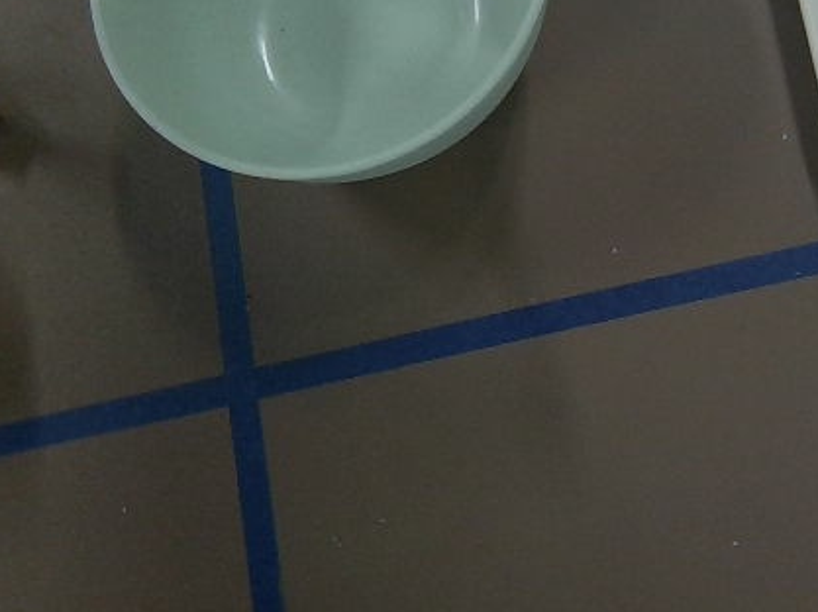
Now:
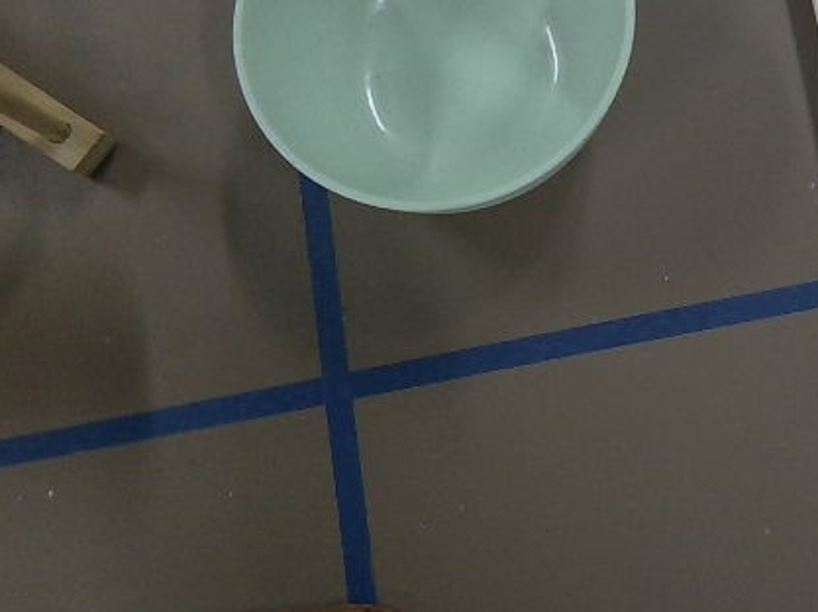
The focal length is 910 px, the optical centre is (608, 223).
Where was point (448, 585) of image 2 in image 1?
[367, 611]
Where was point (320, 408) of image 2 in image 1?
[223, 411]
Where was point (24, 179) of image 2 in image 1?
out of view
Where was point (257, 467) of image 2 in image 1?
[154, 479]
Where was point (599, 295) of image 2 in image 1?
[537, 272]
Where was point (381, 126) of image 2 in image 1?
[283, 86]
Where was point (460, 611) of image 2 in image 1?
out of view
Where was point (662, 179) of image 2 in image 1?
[608, 135]
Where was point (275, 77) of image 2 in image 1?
[145, 30]
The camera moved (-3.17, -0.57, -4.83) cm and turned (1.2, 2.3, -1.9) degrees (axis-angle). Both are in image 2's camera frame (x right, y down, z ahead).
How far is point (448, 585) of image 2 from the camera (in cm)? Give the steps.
Match in image 1: (367, 611)
Lens distortion: small
Without the rotation = (367, 611) rotated by (-1.2, -2.3, 1.9) degrees = (312, 629)
Parallax in x = 312 - 448 = -136 px
Pixels from centre = 312 - 608 = -296 px
Depth = (focal length * move right - pixels from centre * move ahead) / parallax = (910 * (-3.17) - (-296) * (-4.83)) / (-136) = (-2884.7 - 1429.68) / (-136) = -4314.38 / (-136) = 31.7 cm
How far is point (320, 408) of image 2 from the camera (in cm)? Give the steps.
Match in image 1: (223, 411)
Lens distortion: small
Without the rotation = (223, 411) rotated by (-1.2, -2.3, 1.9) degrees = (171, 421)
Parallax in x = 171 - 320 = -149 px
Pixels from centre = 171 - 608 = -437 px
Depth = (focal length * move right - pixels from centre * move ahead) / parallax = (910 * (-3.17) - (-437) * (-4.83)) / (-149) = (-2884.7 - 2110.71) / (-149) = -4995.41 / (-149) = 33.5 cm
